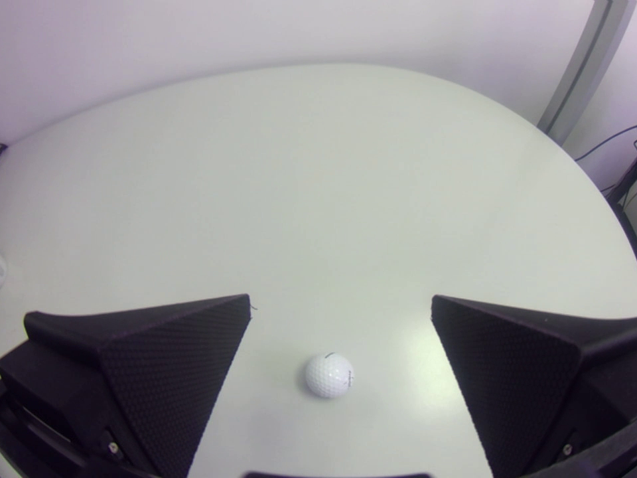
At what distance from the camera does the point at <340, 99> appear? The distance from the camera to the point at <340, 99> is 48.3 cm.
At what distance from the camera does the golf ball at <329, 375> appear? The distance from the camera to the golf ball at <329, 375> is 23.8 cm.
At what distance from the camera does the point at <449, 251> appear? The distance from the camera to the point at <449, 251> is 33.3 cm.
At what distance from the camera does the point at <397, 330> appear? The distance from the camera to the point at <397, 330> is 29.3 cm.
At what distance from the camera does the point at <156, 30> appear? The distance from the camera to the point at <156, 30> is 44.7 cm.
At what distance from the camera does the point at <176, 174> appear? The distance from the camera to the point at <176, 174> is 41.4 cm.
Determine the distance from the golf ball at <329, 375> to the point at <397, 330>. The 3D distance between the golf ball at <329, 375> and the point at <397, 330> comes to 9.3 cm.
depth from camera for the point at <217, 349> The camera depth at the point at <217, 349> is 8.8 cm.
